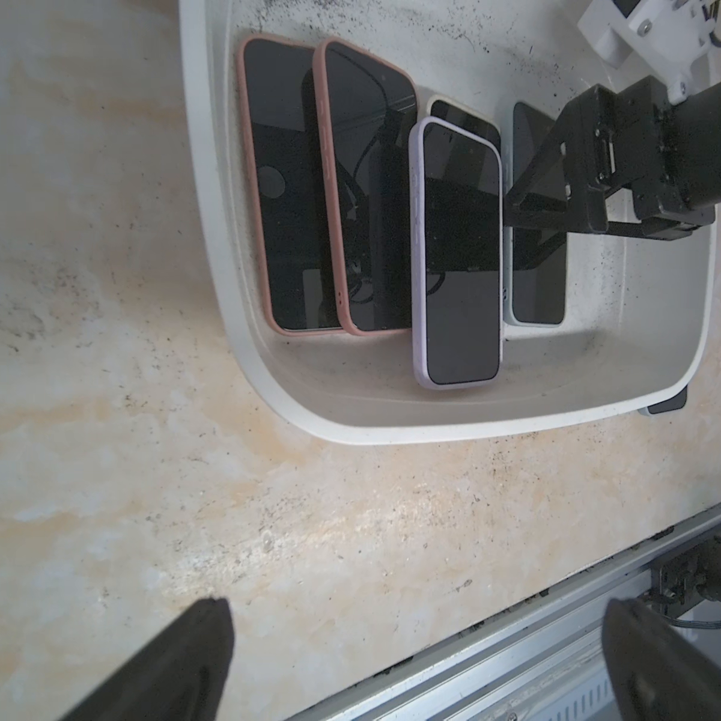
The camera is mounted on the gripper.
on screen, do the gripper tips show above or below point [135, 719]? above
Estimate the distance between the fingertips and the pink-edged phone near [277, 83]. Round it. 23 cm
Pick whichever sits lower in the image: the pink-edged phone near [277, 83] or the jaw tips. the jaw tips
